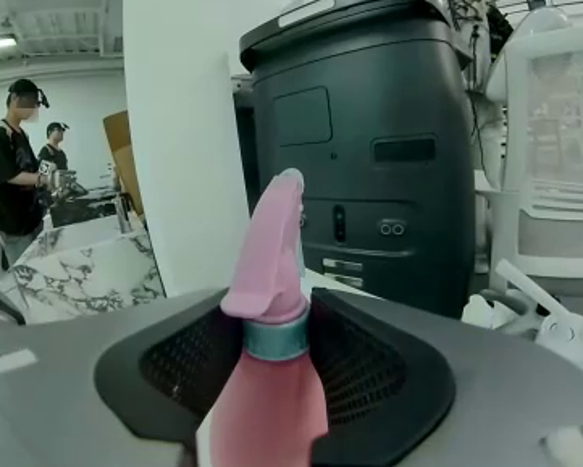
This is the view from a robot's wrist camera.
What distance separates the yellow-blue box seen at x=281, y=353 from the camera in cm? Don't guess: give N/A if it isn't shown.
N/A
From where this photo was taken, how far away is the tall dark grey bin seen at x=378, y=138 in cm? Don't guess: give N/A if it isn't shown.
44.0 cm
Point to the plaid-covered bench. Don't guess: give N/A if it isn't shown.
N/A
